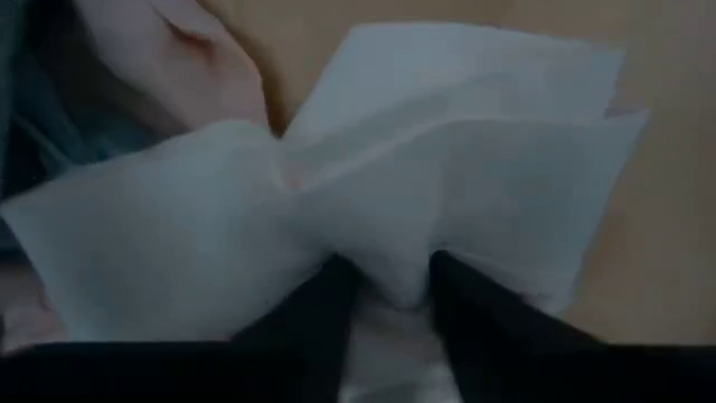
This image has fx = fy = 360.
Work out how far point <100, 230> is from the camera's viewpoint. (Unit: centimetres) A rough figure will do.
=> about 10 centimetres
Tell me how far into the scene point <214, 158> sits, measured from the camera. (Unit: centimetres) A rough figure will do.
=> about 10 centimetres
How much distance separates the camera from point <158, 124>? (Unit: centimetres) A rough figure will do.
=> about 11 centimetres
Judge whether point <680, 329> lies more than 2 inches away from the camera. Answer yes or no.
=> yes
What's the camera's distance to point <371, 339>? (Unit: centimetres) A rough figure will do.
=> about 10 centimetres
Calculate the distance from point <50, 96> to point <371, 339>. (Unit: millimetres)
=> about 115 millimetres
